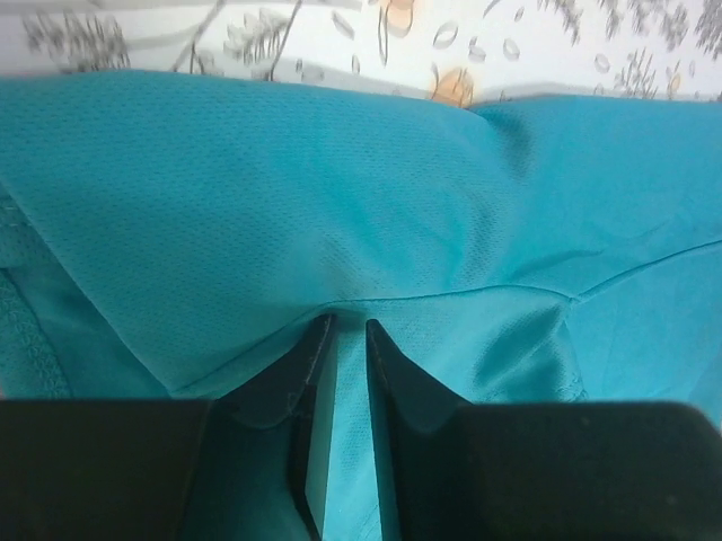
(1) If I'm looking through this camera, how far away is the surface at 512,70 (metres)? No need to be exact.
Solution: Roughly 0.16 m from the viewpoint.
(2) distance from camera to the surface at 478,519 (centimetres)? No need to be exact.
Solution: 3 cm from the camera.
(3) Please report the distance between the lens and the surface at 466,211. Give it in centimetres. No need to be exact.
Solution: 15 cm or so.
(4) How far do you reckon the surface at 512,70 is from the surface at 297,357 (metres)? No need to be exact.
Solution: Looks like 0.13 m.
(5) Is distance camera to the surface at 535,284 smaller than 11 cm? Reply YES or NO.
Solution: NO
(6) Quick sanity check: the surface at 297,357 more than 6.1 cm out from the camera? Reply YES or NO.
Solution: YES
